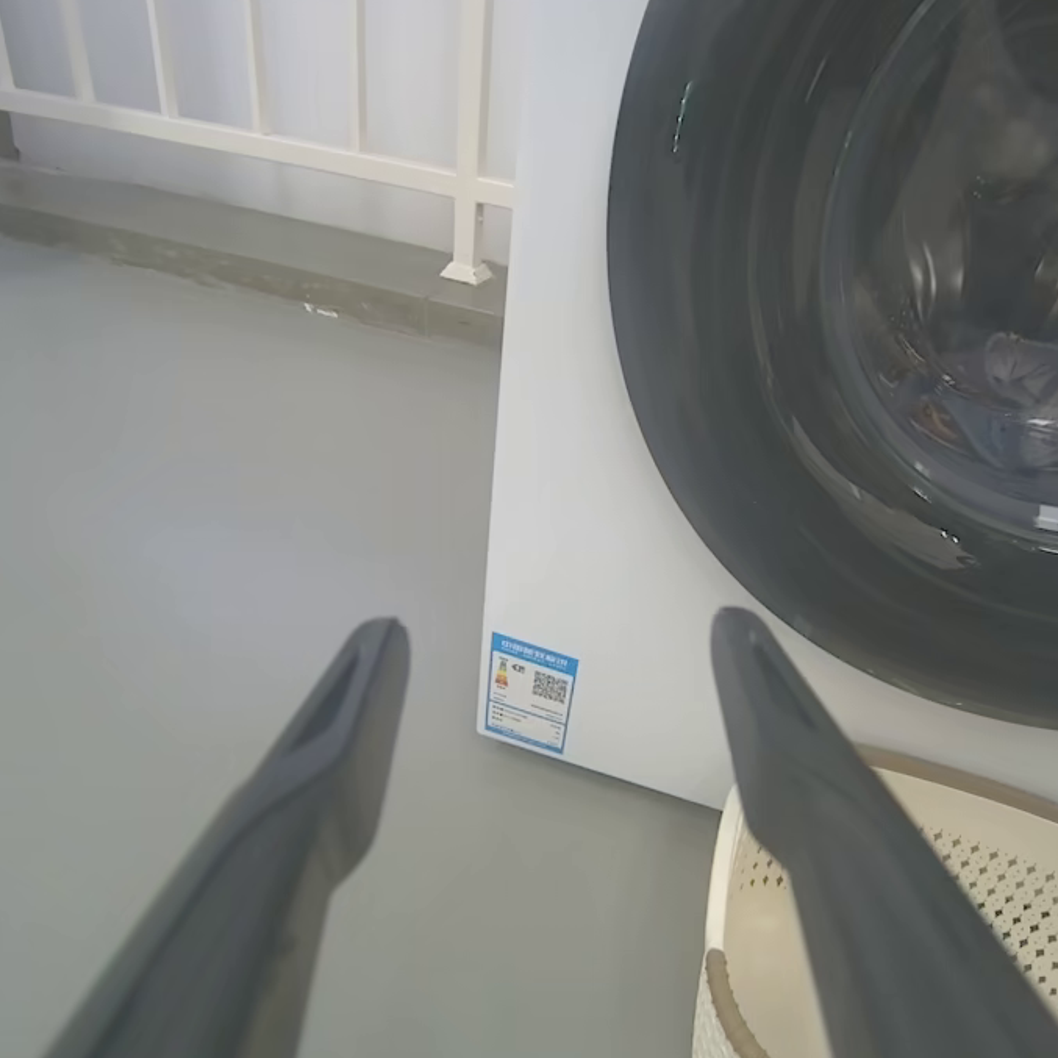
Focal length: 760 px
Q1. the depth at the small blue label sticker located at (532, 689)?
A1. It's about 575 mm away.

Q2. Do you know how wide the small blue label sticker located at (532, 689) is?
A2. That'd be about 66 mm.

Q3. How long would a straight line from the white railing located at (211, 136) to the small blue label sticker located at (532, 689) be?
A3. Roughly 1190 mm in a straight line.

Q4. From the camera, how far is the white railing located at (211, 136)?
A4. I'd estimate 1233 mm.

